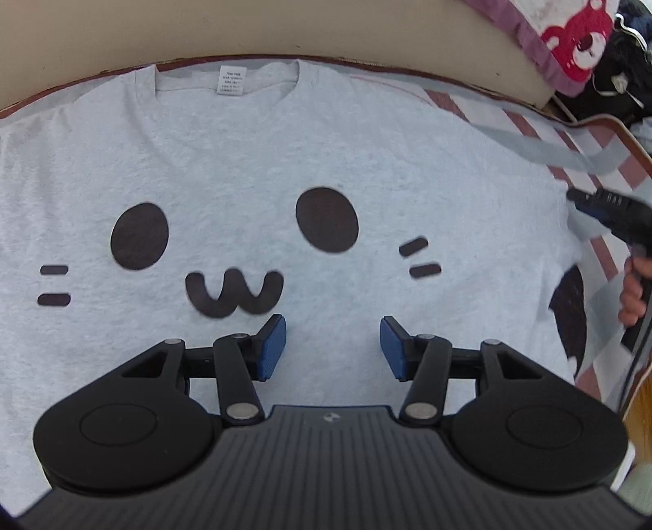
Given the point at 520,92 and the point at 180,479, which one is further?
the point at 520,92

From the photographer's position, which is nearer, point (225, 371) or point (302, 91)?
point (225, 371)

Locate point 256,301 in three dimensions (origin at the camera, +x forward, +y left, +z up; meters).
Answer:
(0.170, 0.040, -0.024)

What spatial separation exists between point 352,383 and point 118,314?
0.454ft

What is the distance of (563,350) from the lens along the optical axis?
19.0 centimetres

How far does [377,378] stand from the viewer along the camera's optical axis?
162mm

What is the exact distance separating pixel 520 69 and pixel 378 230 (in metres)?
0.47

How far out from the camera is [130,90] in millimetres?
211

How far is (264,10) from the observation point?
0.24 metres

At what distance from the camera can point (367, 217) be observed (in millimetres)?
214

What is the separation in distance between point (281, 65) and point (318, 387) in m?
0.29

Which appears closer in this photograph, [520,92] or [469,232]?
[469,232]

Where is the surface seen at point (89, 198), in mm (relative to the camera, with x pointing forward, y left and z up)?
(168, 172, 44)

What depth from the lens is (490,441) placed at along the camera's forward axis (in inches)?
1.89

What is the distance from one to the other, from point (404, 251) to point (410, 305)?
4.0cm

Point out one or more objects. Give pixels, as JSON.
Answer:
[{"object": "light grey T-shirt", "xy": [326, 143]}]

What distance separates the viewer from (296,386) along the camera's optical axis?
0.15 meters

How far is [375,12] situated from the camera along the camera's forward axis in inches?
10.76
